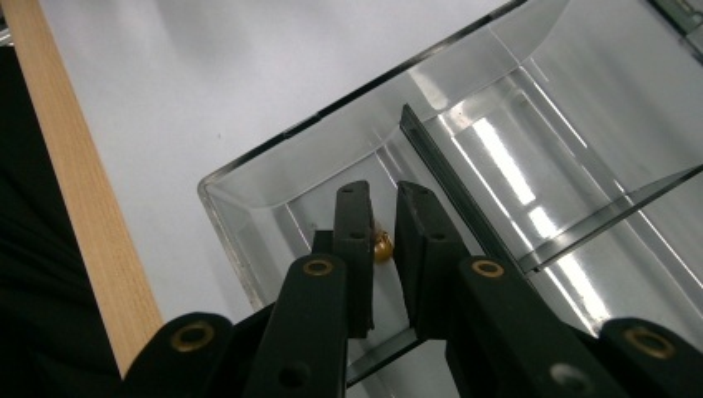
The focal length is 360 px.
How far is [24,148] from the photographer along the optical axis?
0.682 ft

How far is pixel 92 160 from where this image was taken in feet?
0.544

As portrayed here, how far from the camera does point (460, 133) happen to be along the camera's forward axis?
130 millimetres

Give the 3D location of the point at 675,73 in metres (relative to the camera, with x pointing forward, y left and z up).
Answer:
(0.128, -0.116, 0.045)

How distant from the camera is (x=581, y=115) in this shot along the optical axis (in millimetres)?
128

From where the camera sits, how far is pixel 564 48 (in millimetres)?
134

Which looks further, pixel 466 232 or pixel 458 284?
pixel 466 232

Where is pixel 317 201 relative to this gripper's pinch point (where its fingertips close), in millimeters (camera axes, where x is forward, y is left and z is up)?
(17, 21, 6)

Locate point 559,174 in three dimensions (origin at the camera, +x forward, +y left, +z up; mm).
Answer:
(124, -72, 8)

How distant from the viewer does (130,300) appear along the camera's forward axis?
0.492 ft

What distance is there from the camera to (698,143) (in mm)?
122

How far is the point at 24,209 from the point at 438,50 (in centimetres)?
23.8

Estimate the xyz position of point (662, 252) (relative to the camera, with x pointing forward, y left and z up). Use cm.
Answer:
(11.5, -10.0, -1.7)

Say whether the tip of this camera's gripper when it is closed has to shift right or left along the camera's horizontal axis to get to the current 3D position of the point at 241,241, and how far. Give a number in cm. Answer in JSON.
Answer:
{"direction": "left", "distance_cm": 3.9}

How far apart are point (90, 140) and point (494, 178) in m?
0.179

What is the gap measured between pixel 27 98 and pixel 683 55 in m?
0.324

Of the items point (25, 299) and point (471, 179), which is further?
point (25, 299)

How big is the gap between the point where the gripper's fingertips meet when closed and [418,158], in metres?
0.031

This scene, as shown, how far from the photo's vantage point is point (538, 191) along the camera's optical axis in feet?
0.405

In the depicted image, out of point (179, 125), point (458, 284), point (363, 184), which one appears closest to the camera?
point (458, 284)

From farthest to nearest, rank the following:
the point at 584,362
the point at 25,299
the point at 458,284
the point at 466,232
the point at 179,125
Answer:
the point at 25,299
the point at 179,125
the point at 466,232
the point at 458,284
the point at 584,362

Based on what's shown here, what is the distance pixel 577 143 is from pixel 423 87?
0.063 m

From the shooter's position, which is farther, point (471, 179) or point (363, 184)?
point (471, 179)

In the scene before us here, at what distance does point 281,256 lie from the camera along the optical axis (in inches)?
4.95

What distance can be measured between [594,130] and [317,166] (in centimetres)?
9.8

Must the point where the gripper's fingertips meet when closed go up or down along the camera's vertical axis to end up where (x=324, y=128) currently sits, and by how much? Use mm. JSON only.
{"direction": "up", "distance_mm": 25}

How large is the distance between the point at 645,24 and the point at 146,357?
0.184 metres
